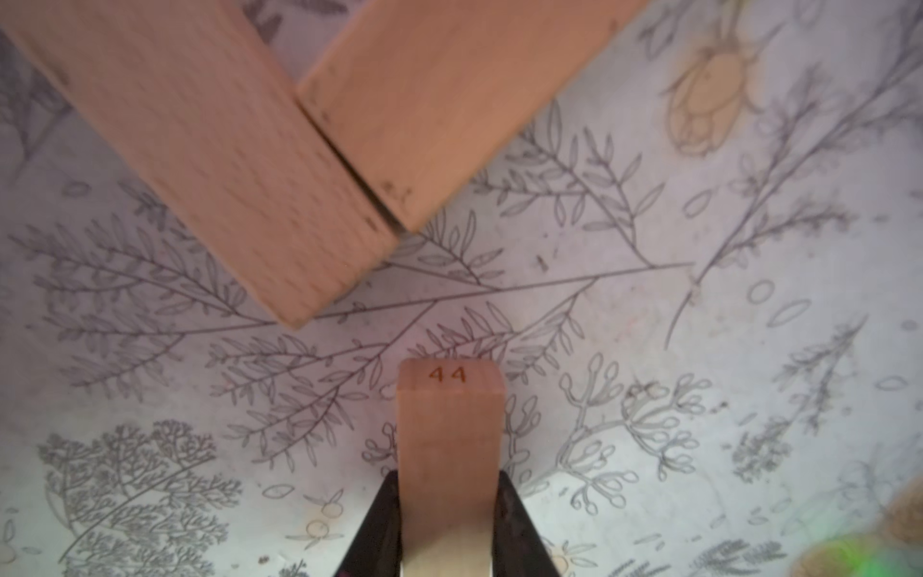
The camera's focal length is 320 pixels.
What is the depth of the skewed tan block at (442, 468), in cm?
7.6
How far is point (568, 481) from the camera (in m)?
0.10
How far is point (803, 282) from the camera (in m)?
0.08
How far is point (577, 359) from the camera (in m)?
0.08
